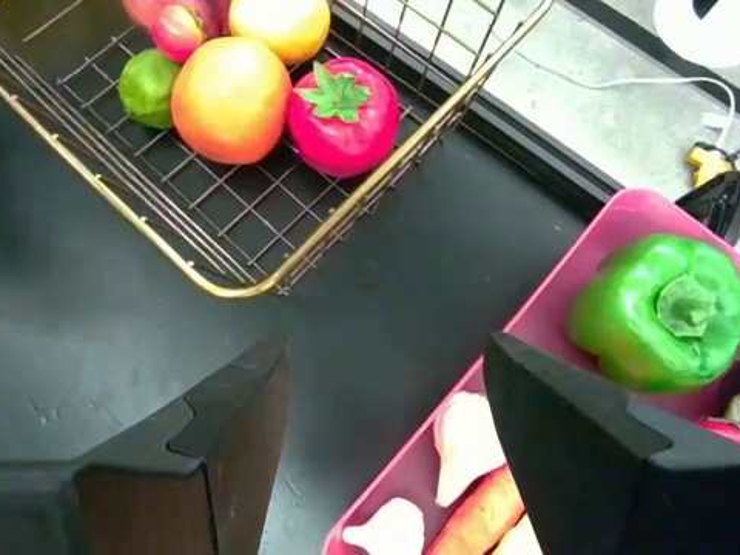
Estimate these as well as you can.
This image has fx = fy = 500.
Q: Which one is closer up, the green pepper at (665, 313) or the orange fruit at (233, 79)?
A: The green pepper.
Q: Hey, how wide's the orange fruit at (233, 79)? Answer in mm. Roughly is fine. Don't use digits.
A: Sixty-seven millimetres.
Q: Estimate the distance from the camera to the red pointed pepper at (729, 423). Answer in mm. Roughly is fine. Don't use digits.
A: Two hundred forty-five millimetres.
Q: Depth reading at the carrot at (486, 515)? Answer in mm. Roughly is fine. Don't use digits.
A: Two hundred fifty-seven millimetres.
